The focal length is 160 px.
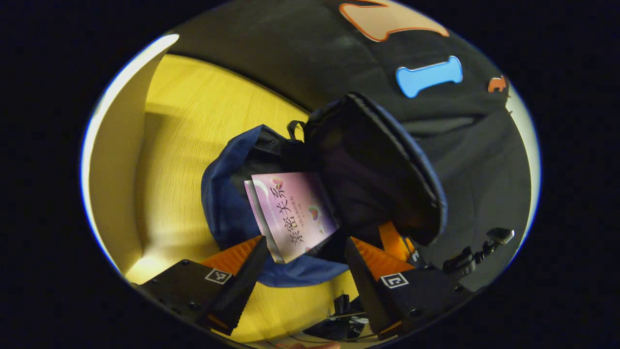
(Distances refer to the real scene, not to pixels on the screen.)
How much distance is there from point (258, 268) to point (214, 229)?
111 mm

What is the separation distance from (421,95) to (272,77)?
385 mm

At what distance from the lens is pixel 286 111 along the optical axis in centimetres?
41.9

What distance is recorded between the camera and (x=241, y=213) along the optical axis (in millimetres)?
216

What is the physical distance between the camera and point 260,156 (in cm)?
25.9

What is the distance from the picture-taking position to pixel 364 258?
9.9 cm

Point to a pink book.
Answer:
[291,208]

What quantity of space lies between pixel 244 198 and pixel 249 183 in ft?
0.091

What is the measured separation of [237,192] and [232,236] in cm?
7.9

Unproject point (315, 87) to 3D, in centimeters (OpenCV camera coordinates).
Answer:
(1.3, -28.5, 36.8)

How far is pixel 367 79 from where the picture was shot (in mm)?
250

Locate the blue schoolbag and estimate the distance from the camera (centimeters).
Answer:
(227, 208), 20.2 centimeters

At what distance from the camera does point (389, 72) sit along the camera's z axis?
21.7cm

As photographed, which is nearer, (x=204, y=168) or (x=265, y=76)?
(x=204, y=168)

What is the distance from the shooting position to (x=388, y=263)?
8.5cm

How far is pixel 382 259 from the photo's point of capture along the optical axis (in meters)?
0.093

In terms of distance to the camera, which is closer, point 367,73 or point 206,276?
point 206,276

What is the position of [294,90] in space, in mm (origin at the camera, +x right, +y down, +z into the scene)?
(-48, -294, 393)

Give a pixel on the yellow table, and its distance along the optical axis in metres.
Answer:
(193, 146), 0.206 metres

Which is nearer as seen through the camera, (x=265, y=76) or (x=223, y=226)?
(x=223, y=226)
